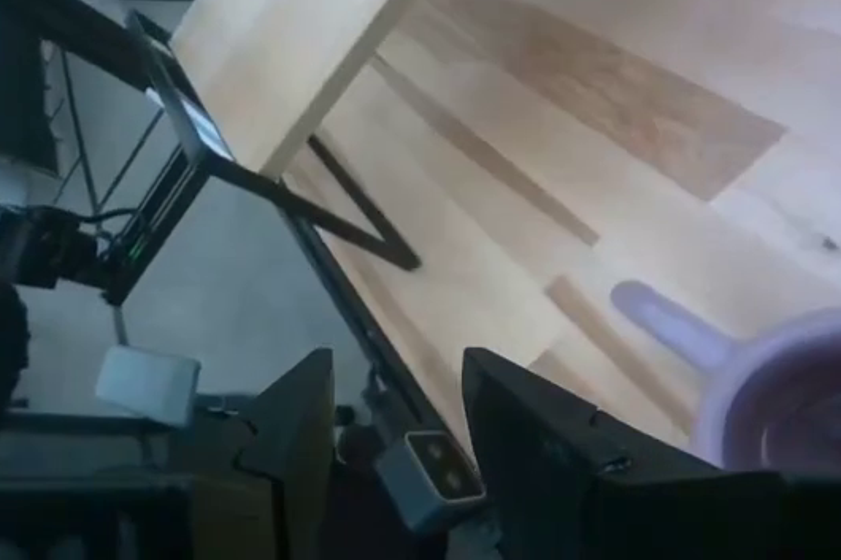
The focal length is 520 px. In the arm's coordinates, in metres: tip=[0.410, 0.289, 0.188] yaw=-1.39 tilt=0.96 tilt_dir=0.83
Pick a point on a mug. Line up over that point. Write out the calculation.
Mug: pixel (786, 359)
Where the gripper would land: (636, 421)
Offset right in the picture ≈ 0.063 m
Offset up in the picture ≈ 0.008 m
Picture right, in the arm's axes = (cos(yaw), sin(yaw)) = (cos(-1.39), sin(-1.39)) = (0.180, -0.984)
Picture up, in the arm's axes = (-sin(yaw), cos(yaw)) = (0.984, 0.180)
Move = offset right × picture right + offset up × picture up = 0.063 × (0.180, -0.984) + 0.008 × (0.984, 0.180) = (0.019, -0.061) m
Target = tip + move = (0.410, 0.289) + (0.019, -0.061) = (0.429, 0.228) m
Length of the move = √(0.019² + (-0.061)²) = 0.064 m
Already lined up (within 0.02 m)? 0.064 ≥ 0.02, so no
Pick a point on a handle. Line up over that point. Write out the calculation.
Handle: pixel (670, 322)
Where the gripper would land: (636, 421)
Offset right in the picture ≈ 0.037 m
Offset up in the picture ≈ 0.024 m
Picture right, in the arm's axes = (cos(yaw), sin(yaw)) = (cos(-1.39), sin(-1.39)) = (0.180, -0.984)
Picture up, in the arm's axes = (-sin(yaw), cos(yaw)) = (0.984, 0.180)
Move = offset right × picture right + offset up × picture up = 0.037 × (0.180, -0.984) + 0.024 × (0.984, 0.180) = (0.030, -0.032) m
Target = tip + move = (0.410, 0.289) + (0.030, -0.032) = (0.440, 0.257) m
Length of the move = √(0.030² + (-0.032)²) = 0.044 m
Already lined up (within 0.02 m)? 0.044 ≥ 0.02, so no
